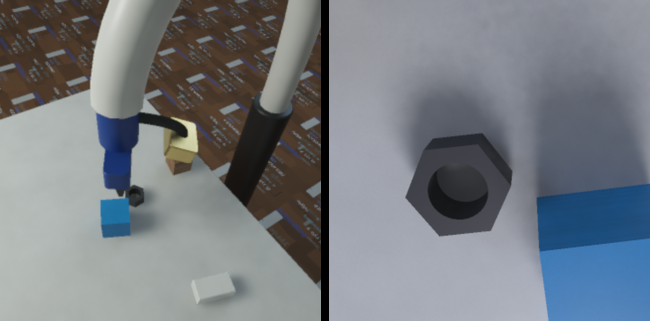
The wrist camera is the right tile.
Prompt: How far does the block at (616, 273) lie from the point of view of this shot? Use cm. A rough figure will do. Tell me briefly.
Response: Maybe 14 cm.

Prompt: How far does the nut at (448, 208) lie from the point of view of this shot? Use cm. A rough figure will do. Tell me briefly.
Response: Maybe 17 cm.

Prompt: How far does the spot at (530, 163) lie from the point of view of this shot? Use cm. A rough figure will do. Tell me briefly.
Response: Maybe 17 cm.

Prompt: How far does the spot at (403, 210) lie from the point of view of this shot? Use cm. A rough figure will do. Tell me briefly.
Response: Maybe 18 cm.

Prompt: How far does the spot at (556, 200) lie from the point of view of this shot? Use cm. A rough figure will do. Tell me briefly.
Response: Maybe 17 cm.

